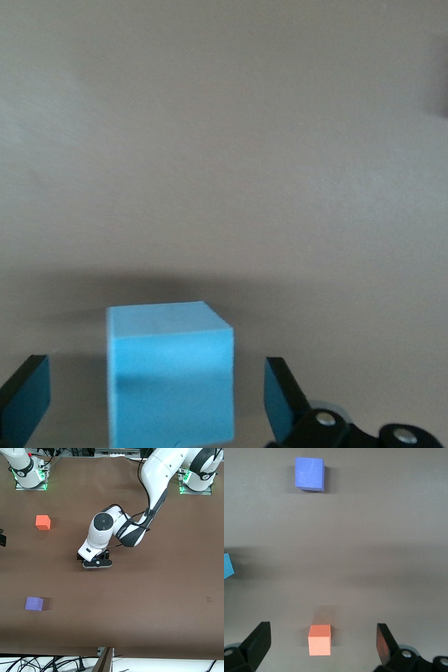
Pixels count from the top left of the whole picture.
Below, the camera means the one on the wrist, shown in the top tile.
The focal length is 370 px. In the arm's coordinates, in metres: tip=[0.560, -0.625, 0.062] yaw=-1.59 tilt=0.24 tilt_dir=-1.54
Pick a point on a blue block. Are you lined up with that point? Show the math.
Blue block: at (169, 372)
Going straight down, the gripper lands at: (158, 363)
Error right in the image ≈ 0.004 m
Error up in the image ≈ -0.003 m
Image right, in the arm's axes = (cos(yaw), sin(yaw)) = (cos(-1.59), sin(-1.59)) = (-0.019, -1.000)
Image up, in the arm's axes = (-sin(yaw), cos(yaw)) = (1.000, -0.019)
Move = error right × image right + error up × image up = 0.004 × (-0.019, -1.000) + (-0.003) × (1.000, -0.019) = (-0.003, -0.004) m
New position = tip + move = (0.560, -0.625) + (-0.003, -0.004) = (0.557, -0.629) m
Distance to move = √((-0.003)² + (-0.004)²) = 0.005 m
Lined up (within 0.02 m)? 0.005 < 0.02, so yes
